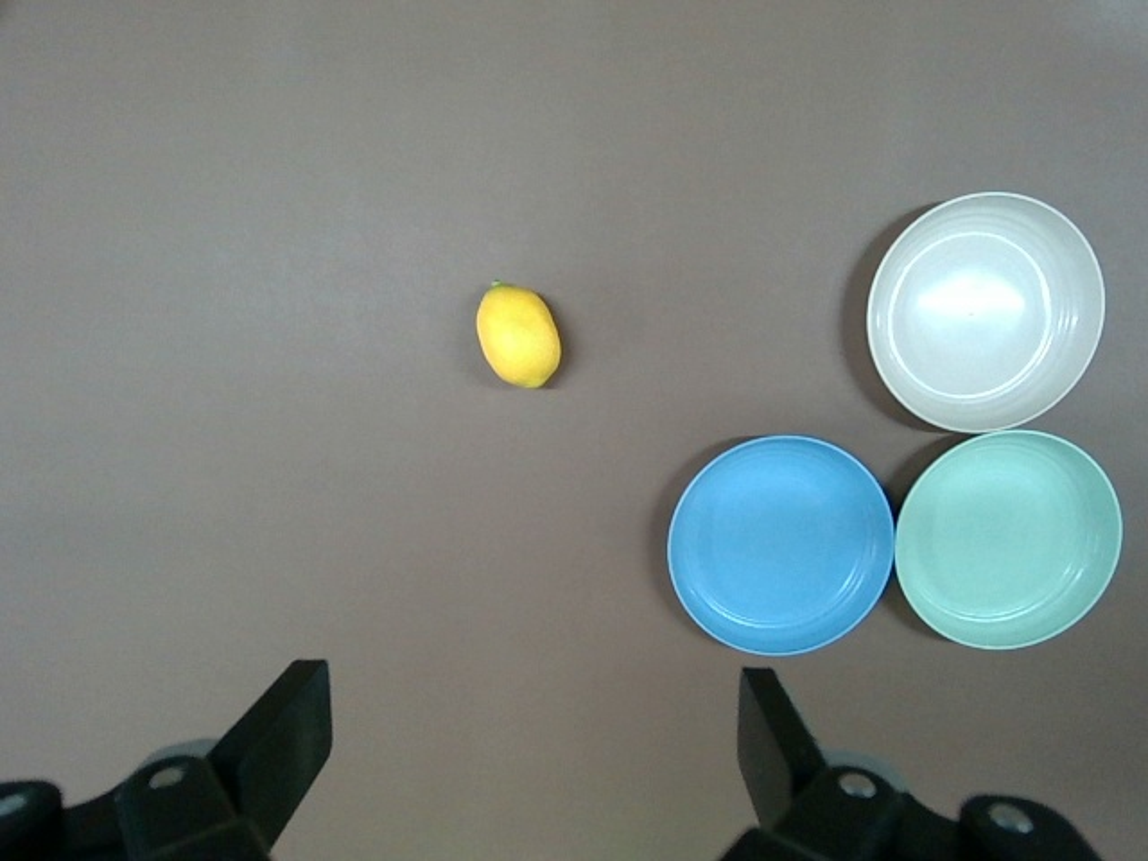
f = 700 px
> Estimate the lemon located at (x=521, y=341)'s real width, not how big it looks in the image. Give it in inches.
roughly 2.4 inches
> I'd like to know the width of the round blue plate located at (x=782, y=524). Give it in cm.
roughly 19.6 centimetres
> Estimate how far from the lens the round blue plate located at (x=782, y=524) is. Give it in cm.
roughly 62.0 centimetres
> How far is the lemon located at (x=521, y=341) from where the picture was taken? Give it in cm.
roughly 55.1 centimetres
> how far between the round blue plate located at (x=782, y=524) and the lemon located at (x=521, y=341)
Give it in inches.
roughly 11.1 inches
